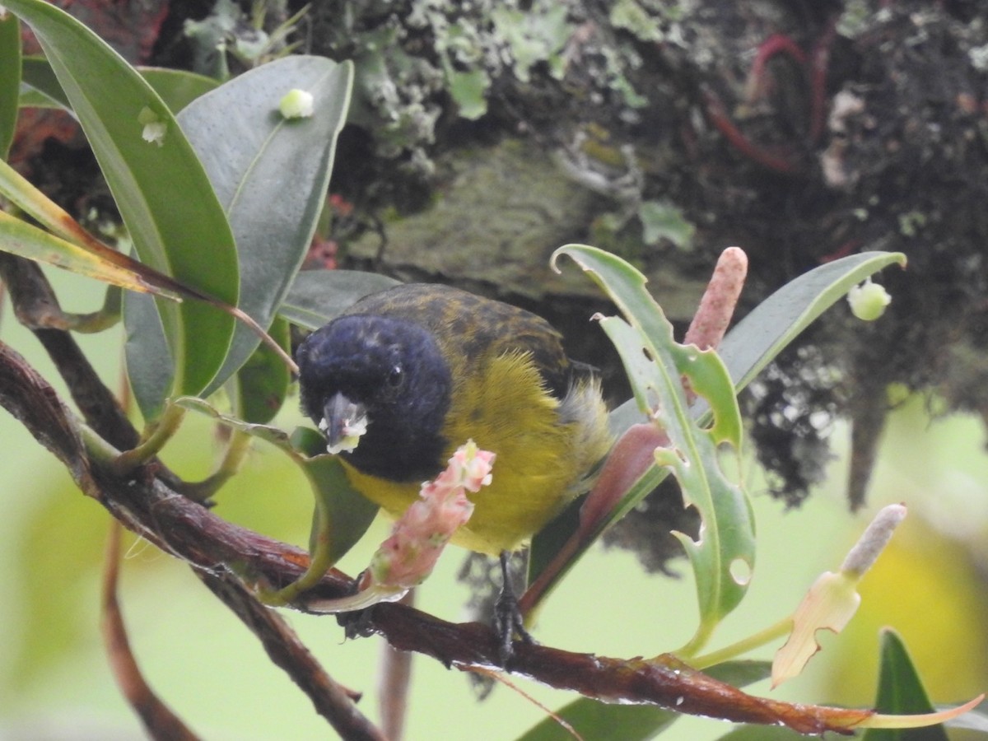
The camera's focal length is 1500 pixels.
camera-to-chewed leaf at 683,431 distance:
27 cm
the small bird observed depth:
36 cm
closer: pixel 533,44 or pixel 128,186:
Pixel 128,186
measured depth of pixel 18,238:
26 cm
